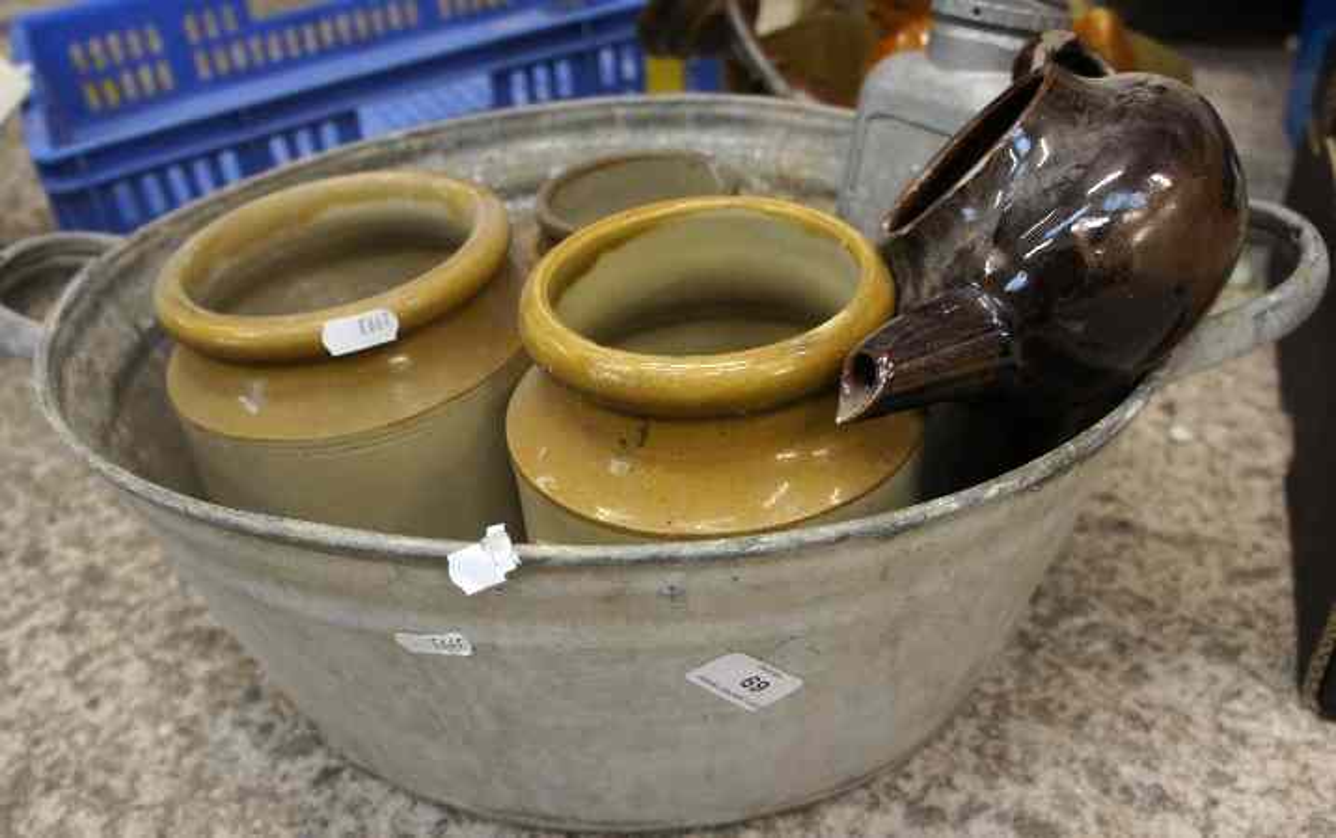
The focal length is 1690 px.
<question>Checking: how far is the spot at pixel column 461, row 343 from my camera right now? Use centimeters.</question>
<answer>~84.5 cm</answer>
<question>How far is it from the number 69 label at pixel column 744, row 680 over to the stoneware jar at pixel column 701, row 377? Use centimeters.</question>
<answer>~14.2 cm</answer>
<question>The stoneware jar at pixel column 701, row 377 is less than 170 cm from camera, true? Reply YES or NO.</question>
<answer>YES</answer>
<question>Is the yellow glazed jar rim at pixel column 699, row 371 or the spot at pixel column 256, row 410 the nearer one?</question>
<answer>the yellow glazed jar rim at pixel column 699, row 371</answer>
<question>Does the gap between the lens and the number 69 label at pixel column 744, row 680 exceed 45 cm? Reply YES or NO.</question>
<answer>YES</answer>
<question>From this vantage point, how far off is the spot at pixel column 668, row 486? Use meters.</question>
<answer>~0.727 m</answer>
